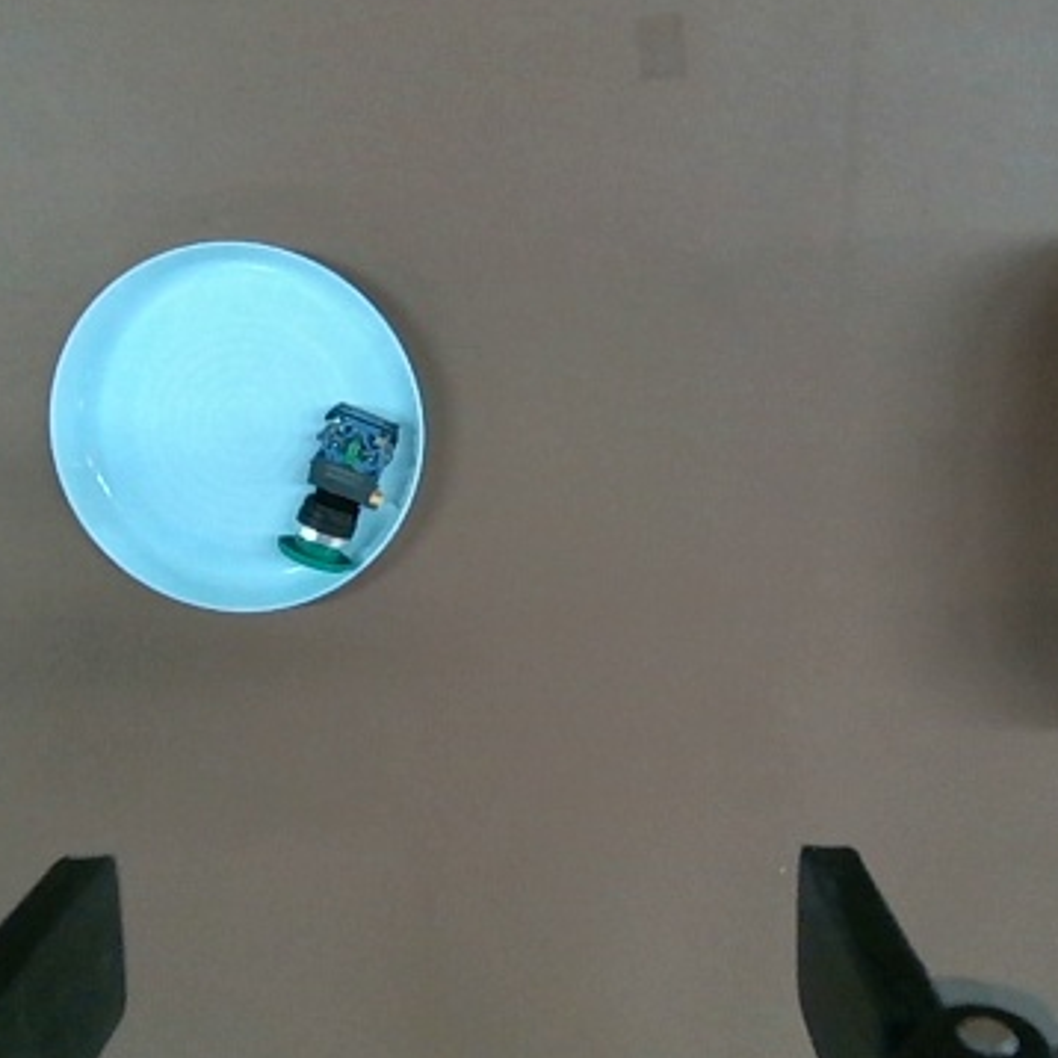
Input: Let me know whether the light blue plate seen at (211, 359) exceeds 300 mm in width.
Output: No
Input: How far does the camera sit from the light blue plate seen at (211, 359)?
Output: Around 22.4 in.
